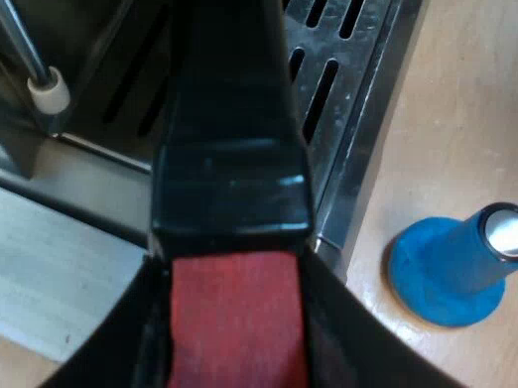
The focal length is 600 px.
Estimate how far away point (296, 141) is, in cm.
9.6
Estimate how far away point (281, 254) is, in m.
0.091
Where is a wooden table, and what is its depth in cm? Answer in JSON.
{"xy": [468, 90], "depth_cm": 32.7}
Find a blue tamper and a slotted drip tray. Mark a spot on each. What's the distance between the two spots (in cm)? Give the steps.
Blue tamper: at (453, 269), depth ≈ 24.5 cm
Slotted drip tray: at (349, 1), depth ≈ 27.9 cm
Gap across the image ≈ 12.2 cm
Depth gap = 27.9 - 24.5 = 3.4 cm
Total distance = sqrt(gap across the image^2 + depth gap^2) = sqrt(12.2^2 + 3.4^2) = 12.7 cm
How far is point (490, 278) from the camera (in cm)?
23.4
